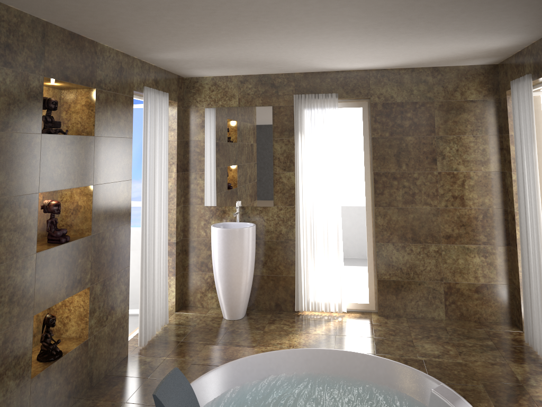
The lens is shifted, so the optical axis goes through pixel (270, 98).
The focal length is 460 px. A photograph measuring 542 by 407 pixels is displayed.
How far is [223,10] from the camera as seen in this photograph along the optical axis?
2741 mm

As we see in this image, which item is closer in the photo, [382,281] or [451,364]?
[451,364]

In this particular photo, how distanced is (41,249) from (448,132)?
374 cm

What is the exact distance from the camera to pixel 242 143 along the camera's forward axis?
5009 mm

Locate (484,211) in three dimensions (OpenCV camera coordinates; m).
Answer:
(2.10, 1.11, 4.50)

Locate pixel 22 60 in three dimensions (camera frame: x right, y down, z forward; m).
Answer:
(-1.46, -0.22, 2.68)

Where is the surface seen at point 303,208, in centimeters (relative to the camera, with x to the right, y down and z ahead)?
(34, 115, 479)

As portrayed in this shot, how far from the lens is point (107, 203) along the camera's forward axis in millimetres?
3544

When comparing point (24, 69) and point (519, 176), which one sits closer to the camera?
point (24, 69)

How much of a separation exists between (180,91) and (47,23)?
2.26 meters

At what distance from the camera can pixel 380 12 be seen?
282 cm

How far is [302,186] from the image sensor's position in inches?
190

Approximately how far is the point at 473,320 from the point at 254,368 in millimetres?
2407

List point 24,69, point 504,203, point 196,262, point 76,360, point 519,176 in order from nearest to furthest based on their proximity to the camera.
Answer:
point 24,69 → point 76,360 → point 519,176 → point 504,203 → point 196,262

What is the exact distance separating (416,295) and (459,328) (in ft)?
1.50

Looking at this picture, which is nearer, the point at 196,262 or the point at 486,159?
the point at 486,159

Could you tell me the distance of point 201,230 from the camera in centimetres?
500

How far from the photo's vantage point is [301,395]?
296cm

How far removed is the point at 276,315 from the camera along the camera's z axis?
465 cm

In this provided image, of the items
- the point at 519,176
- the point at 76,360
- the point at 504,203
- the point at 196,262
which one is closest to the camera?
the point at 76,360

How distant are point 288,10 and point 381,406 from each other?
2.51 m

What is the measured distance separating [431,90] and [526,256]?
1726 mm

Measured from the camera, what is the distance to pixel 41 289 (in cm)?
278
